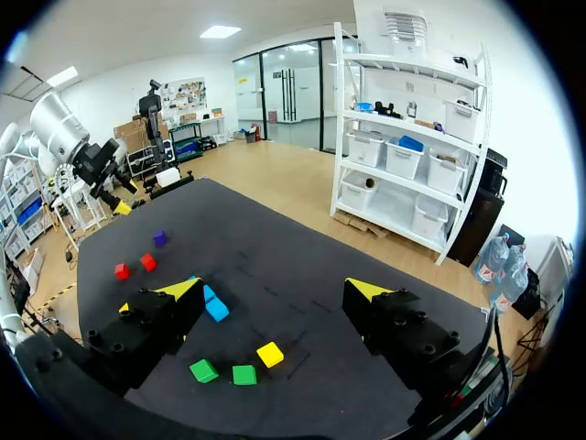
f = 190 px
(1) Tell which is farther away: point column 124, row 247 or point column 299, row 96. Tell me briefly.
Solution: Farther: point column 299, row 96
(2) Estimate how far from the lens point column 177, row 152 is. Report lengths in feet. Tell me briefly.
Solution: Estimated at 10.2 ft.
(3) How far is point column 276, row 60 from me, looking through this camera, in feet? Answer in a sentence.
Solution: It's about 9.8 ft away.
